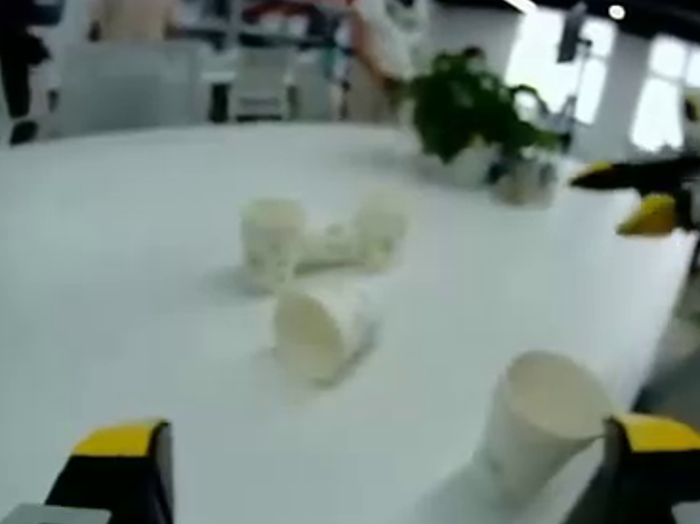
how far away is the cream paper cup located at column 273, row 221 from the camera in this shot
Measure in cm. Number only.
41.3

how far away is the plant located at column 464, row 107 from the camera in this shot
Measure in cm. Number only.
81.0

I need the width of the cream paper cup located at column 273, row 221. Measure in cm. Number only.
6.3

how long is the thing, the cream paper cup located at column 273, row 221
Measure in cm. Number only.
9.7

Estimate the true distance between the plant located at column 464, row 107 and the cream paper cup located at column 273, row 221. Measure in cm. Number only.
56.3

